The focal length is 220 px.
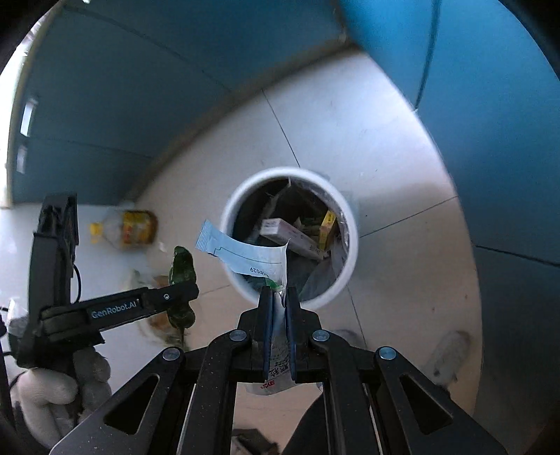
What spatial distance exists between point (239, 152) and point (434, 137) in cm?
58.3

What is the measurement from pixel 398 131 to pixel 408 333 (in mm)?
558

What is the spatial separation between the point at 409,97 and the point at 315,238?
0.419 m

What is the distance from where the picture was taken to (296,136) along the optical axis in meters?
0.602

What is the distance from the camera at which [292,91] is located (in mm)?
593

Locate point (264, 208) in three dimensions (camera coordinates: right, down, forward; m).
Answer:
(-0.032, -0.061, 0.438)

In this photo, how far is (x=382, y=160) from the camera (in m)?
0.511

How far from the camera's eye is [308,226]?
19.31 inches

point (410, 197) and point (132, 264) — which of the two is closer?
point (410, 197)

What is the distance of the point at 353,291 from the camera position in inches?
22.30

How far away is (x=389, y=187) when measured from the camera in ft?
1.674

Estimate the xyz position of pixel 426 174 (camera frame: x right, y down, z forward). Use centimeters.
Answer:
(37.9, -16.5, 46.3)

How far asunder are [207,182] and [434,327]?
2.880 feet

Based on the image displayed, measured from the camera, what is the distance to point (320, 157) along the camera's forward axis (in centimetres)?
57.9

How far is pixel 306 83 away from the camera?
0.571 m

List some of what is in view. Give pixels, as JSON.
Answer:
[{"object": "torn sachet", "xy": [245, 254]}]

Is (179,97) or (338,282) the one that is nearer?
(338,282)

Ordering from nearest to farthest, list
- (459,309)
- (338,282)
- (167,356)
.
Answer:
(167,356) < (338,282) < (459,309)
